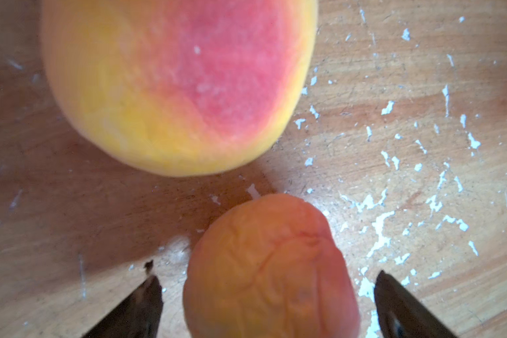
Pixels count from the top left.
What depth would a depth sensor at the camera report for the red blush at x=177, y=66? I need it in m.
Roughly 0.042 meters.

Need to align with the red blush at x=177, y=66: what's my horizontal and vertical correction? I need it in m.
About 0.016 meters to the left and 0.084 meters up.

